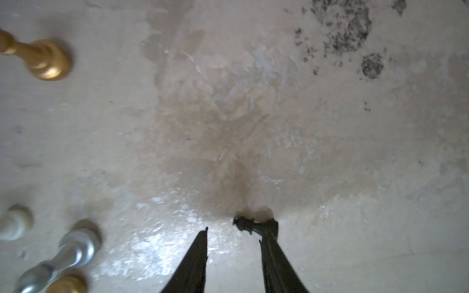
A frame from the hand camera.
To face the gold pawn at (47, 62) head-on, the hand should translate 12.4 centimetres to the left and 8.5 centimetres up.
